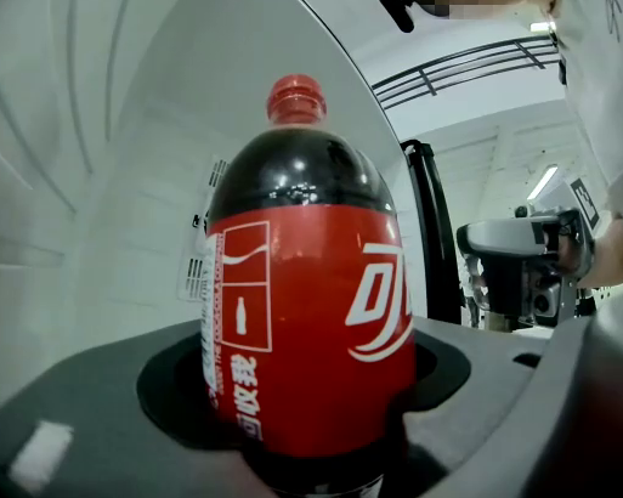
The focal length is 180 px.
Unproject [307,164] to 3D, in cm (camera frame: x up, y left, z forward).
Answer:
(3.2, 0.1, 6.4)

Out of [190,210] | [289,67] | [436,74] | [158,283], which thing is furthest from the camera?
[436,74]

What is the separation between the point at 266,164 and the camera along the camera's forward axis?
67mm

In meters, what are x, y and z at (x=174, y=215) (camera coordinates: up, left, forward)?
(0.038, 0.171, 0.194)

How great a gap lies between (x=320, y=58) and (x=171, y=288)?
315 millimetres

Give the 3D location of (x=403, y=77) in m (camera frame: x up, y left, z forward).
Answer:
(2.191, -1.217, 1.602)

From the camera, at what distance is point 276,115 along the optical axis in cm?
8.8

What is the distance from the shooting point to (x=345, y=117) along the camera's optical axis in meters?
0.211

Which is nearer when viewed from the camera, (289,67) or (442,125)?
(289,67)

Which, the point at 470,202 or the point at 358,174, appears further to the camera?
the point at 470,202

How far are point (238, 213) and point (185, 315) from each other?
216 mm

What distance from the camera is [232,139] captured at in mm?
250

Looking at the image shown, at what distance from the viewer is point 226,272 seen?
0.063m

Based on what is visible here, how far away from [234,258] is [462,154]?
9.428 feet

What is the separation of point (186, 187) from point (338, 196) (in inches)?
9.18

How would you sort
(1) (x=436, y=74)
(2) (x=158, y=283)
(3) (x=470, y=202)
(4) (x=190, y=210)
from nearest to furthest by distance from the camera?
(2) (x=158, y=283) → (4) (x=190, y=210) → (1) (x=436, y=74) → (3) (x=470, y=202)

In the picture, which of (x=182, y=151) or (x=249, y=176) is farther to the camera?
(x=182, y=151)

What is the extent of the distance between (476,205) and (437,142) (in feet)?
6.040

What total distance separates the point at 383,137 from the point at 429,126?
199.0cm

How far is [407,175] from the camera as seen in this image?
0.278m

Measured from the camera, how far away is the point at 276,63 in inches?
5.41

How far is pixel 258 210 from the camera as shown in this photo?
6.1 centimetres

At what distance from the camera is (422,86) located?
5.009 feet
